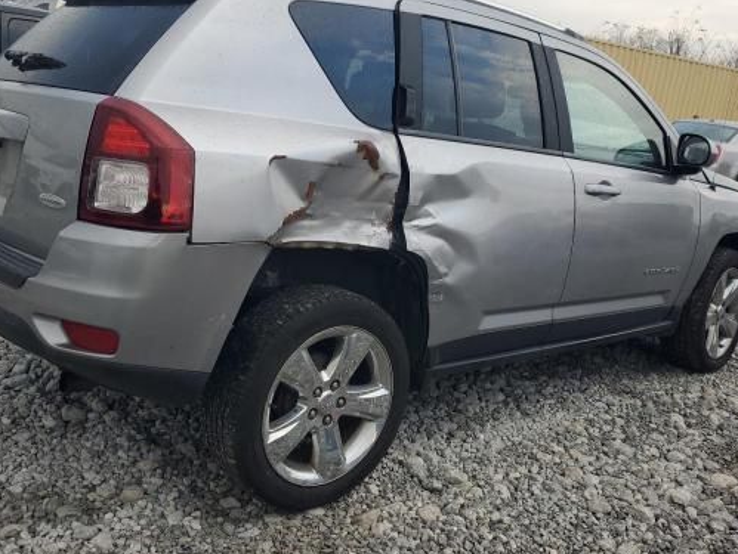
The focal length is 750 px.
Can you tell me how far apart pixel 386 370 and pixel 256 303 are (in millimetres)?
550

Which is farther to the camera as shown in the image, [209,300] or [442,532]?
[442,532]

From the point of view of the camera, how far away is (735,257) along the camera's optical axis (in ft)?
14.2

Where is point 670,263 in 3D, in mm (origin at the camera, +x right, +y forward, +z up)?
(1530, 3808, 68)

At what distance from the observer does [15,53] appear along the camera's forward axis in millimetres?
2695

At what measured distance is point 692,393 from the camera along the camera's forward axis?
410 centimetres

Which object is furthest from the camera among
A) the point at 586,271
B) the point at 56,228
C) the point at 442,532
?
the point at 586,271

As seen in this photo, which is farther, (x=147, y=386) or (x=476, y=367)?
(x=476, y=367)

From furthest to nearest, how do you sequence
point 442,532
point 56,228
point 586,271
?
point 586,271 > point 442,532 > point 56,228

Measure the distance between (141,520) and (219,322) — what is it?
75 centimetres

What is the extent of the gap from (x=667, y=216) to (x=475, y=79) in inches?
54.6

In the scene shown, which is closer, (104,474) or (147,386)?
(147,386)

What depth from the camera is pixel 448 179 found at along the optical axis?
2675mm

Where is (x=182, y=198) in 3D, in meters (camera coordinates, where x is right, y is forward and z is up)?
(-0.51, 2.06, 0.22)

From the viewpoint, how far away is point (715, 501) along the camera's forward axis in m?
2.99

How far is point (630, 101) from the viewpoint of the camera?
3682 mm

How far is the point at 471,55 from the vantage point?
2923 millimetres

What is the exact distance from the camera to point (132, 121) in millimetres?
2056

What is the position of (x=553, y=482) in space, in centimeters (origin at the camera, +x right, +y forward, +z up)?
(73, 301, -81)

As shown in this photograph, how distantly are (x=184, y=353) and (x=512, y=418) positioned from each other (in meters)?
1.84

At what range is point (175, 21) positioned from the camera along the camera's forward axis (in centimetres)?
226

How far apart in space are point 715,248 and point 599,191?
4.30ft

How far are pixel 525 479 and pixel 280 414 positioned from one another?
108 centimetres
